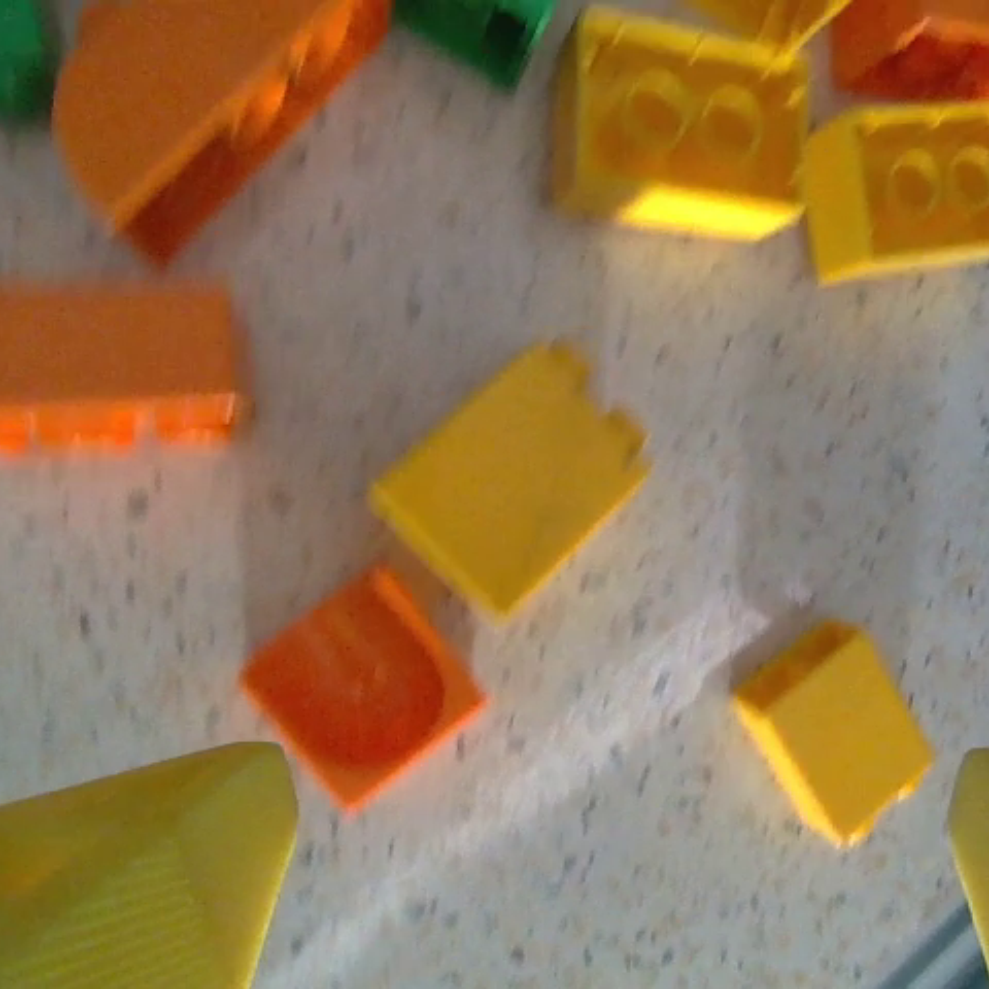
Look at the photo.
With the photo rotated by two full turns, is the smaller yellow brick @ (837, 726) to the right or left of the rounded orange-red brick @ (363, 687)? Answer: Right
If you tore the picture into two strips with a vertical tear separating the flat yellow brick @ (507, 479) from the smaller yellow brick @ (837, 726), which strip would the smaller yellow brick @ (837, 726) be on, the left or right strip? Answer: Right
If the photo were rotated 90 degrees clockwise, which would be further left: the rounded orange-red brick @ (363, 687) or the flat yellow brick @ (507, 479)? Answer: The rounded orange-red brick
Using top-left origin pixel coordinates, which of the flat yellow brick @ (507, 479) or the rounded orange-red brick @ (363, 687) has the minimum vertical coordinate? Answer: The flat yellow brick
